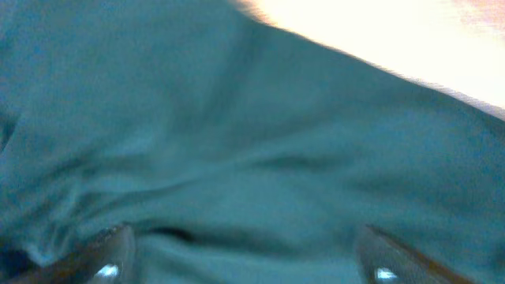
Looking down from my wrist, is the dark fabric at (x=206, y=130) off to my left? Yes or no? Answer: Yes.
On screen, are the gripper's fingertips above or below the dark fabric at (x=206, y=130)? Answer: Below.
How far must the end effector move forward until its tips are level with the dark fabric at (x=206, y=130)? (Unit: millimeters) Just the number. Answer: 122
